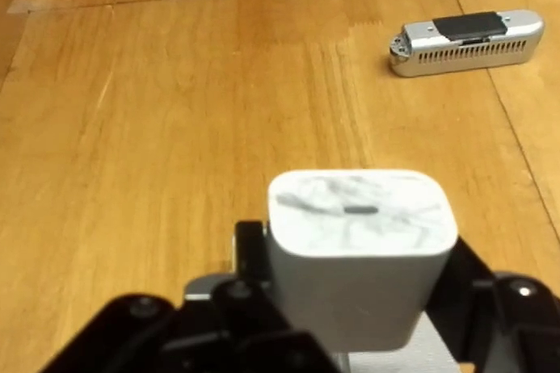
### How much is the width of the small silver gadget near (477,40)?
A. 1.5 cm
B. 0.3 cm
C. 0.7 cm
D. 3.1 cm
D

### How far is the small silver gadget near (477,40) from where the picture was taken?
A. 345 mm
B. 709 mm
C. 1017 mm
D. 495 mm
A

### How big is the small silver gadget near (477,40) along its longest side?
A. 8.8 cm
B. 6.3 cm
A

